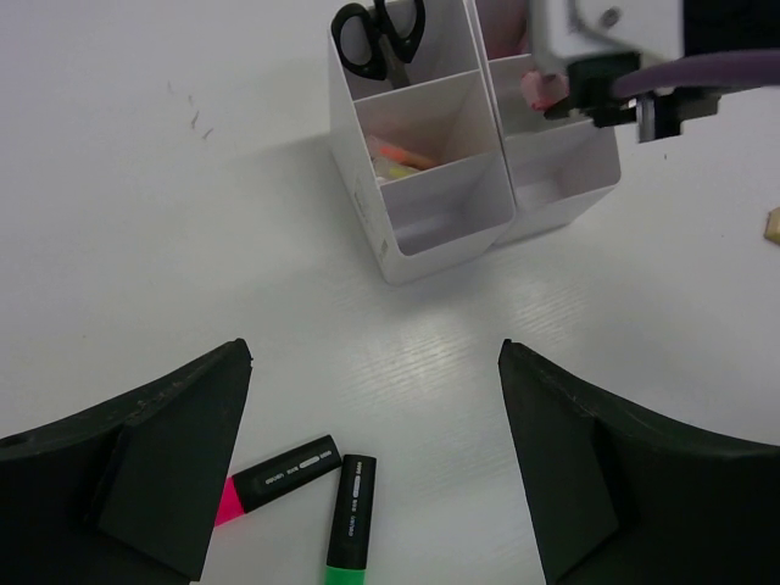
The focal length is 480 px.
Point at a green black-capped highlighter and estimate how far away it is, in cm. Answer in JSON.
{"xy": [351, 512], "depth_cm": 32.8}
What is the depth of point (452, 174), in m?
0.342
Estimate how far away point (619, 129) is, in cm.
46.8
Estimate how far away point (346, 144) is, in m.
0.349
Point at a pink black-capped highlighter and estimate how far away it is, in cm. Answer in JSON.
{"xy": [278, 475], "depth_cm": 32.9}
